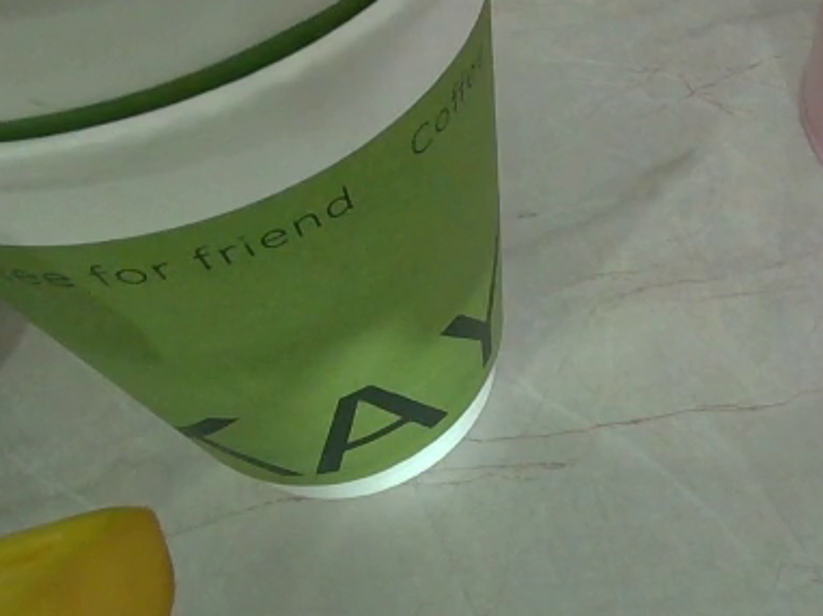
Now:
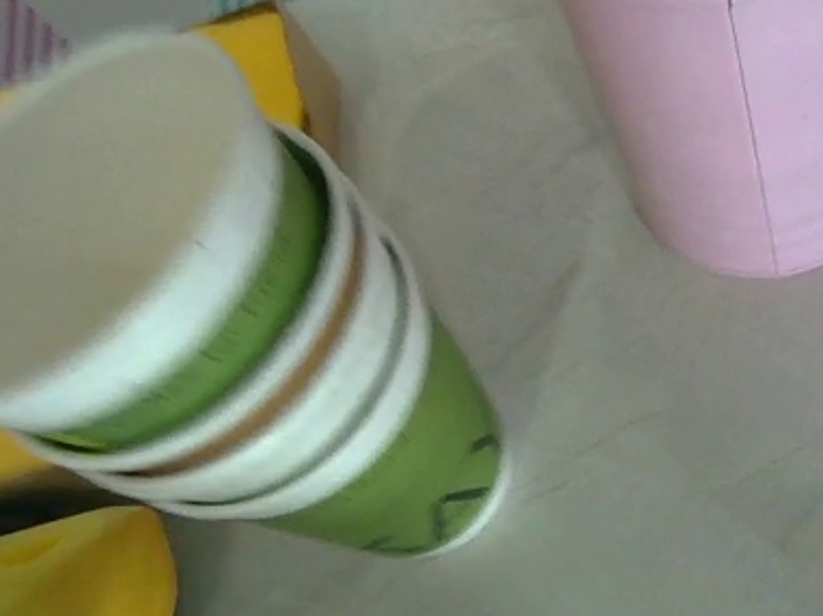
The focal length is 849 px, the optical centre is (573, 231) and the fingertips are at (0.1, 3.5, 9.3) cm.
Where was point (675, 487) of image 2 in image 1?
[755, 540]
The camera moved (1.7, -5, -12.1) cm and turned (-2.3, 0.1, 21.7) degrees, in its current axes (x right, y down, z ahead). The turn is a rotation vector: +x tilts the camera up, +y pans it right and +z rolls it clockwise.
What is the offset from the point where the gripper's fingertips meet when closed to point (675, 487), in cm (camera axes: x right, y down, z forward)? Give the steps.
Same point in image 1: (755, 540)
Lens distortion: small
With the camera's turn undone = (755, 540) rotated by (2.3, -0.1, -21.7) degrees = (845, 415)
Disparity in x = 845 − 675 = 170 px
Pixels from centre = 845 − 573 = 272 px
Depth = (focal length × move right − pixels from centre × move ahead) / disparity = (849 × 1.7 − 272 × (-12.1)) / 170 = (1443.3 − (-3291.2)) / 170 = 4734.5 / 170 = 27.9 cm
Right of the camera = (x − centre x) × depth / focal length = (675 − 573) × 27.9 / 849 = 3.4 cm
Down from the camera = (y − centre y) × depth / focal length = (487 − 231) × 27.9 / 849 = 8.4 cm
From the fingertips = (right, down, depth) − fingertips = (3.4, 8.4, 27.9) − (0.1, 3.5, 9.3) = (3.3, 4.9, 18.6) cm
Between the fingers? no
